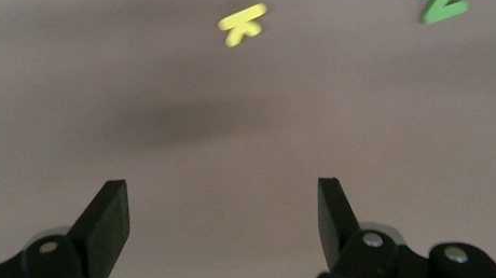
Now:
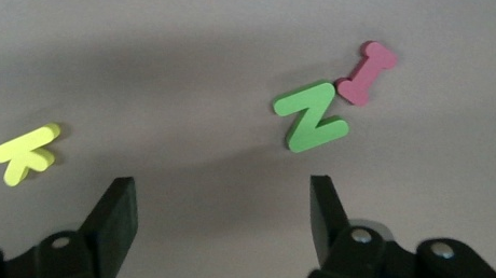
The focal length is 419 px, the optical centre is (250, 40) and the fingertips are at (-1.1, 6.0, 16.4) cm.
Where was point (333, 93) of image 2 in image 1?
out of view
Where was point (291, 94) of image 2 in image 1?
out of view
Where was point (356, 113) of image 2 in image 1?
out of view
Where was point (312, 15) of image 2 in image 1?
out of view
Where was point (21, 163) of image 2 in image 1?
[241, 30]
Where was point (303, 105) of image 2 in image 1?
out of view
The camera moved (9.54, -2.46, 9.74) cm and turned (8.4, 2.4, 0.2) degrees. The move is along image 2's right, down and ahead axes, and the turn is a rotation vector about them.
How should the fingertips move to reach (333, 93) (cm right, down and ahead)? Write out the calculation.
Match in image 1: out of view, so can't triangulate
Depth by eye ≈ 20.8 cm
Right of the camera = (x - centre x) · depth / focal length = (333 - 250) · 20.8 / 419 = 4.1 cm
Down from the camera = (y - centre y) · depth / focal length = (93 - 40) · 20.8 / 419 = 2.6 cm
Offset = (right, down, depth) - fingertips = (4.1, 2.6, 20.8) - (-1.1, 6.0, 16.4) = (5.2, -3.4, 4.4) cm
Would closing now pinch that exact spot? no
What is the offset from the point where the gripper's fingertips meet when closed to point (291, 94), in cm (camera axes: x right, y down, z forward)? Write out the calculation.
Match in image 1: out of view, so can't triangulate
Depth by eye ≈ 20.8 cm
Right of the camera = (x - centre x) · depth / focal length = (291 - 250) · 20.8 / 419 = 2.0 cm
Down from the camera = (y - centre y) · depth / focal length = (94 - 40) · 20.8 / 419 = 2.7 cm
Offset = (right, down, depth) - fingertips = (2.0, 2.7, 20.8) - (-1.1, 6.0, 16.4) = (3.1, -3.3, 4.4) cm
Would closing now pinch that exact spot? no
